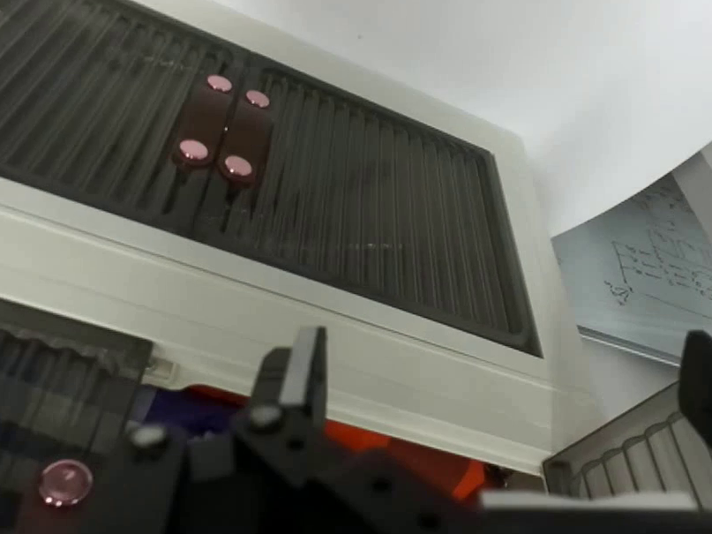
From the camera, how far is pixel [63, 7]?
415 mm.

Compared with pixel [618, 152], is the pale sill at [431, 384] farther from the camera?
No.

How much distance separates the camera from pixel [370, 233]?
365 mm.

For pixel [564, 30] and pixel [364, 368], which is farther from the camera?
Pixel [564, 30].

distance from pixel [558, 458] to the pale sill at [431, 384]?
68 mm.

